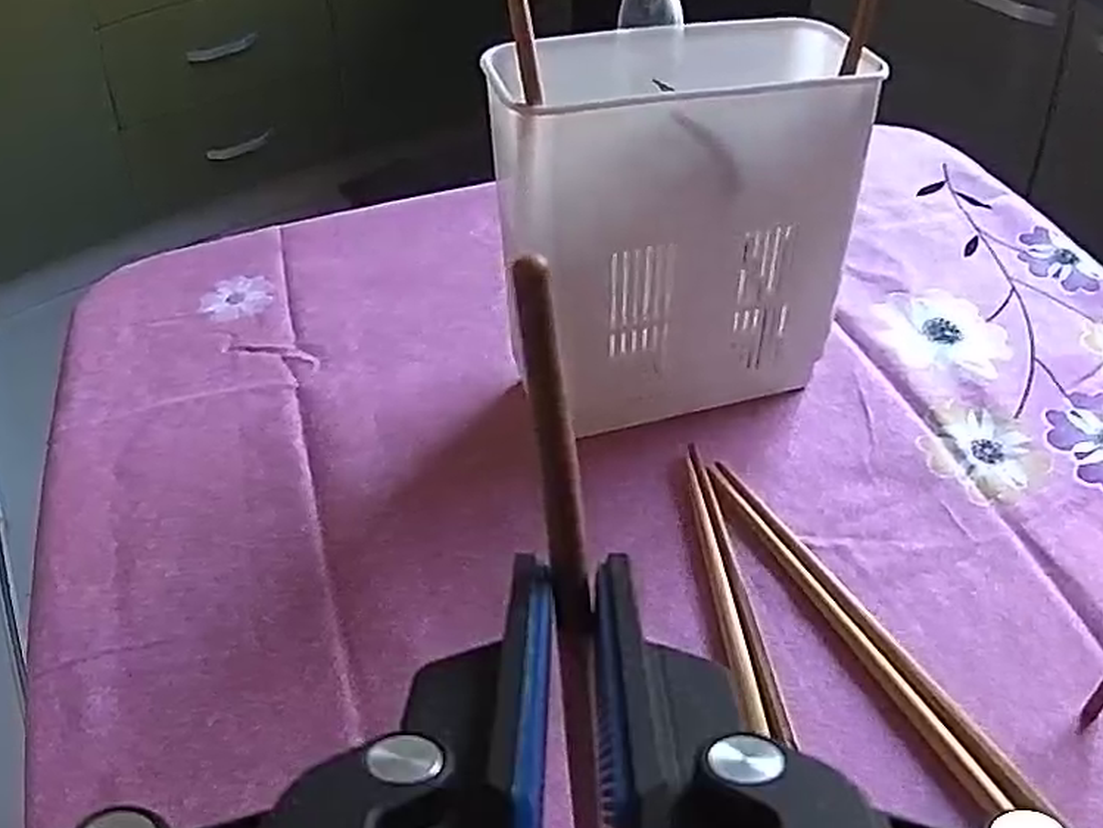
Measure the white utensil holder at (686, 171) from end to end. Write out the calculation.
True span ≈ 16.2 cm
Endpoints: (679, 28), (722, 405)
Span in the image = √((722 − 679)² + (405 − 28)²) = 379 px
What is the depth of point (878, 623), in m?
0.313
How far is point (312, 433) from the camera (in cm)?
39.5
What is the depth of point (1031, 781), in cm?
25.8
